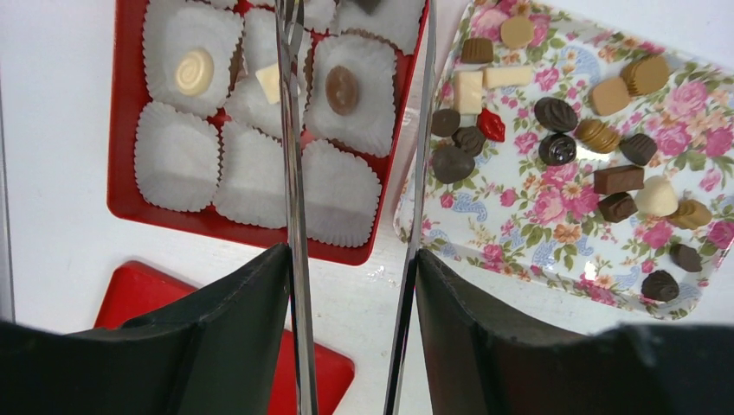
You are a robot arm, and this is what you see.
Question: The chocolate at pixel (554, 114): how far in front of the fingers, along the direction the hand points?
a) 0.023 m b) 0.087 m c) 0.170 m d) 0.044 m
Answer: c)

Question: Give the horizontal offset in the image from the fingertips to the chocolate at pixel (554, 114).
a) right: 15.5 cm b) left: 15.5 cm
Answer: a)

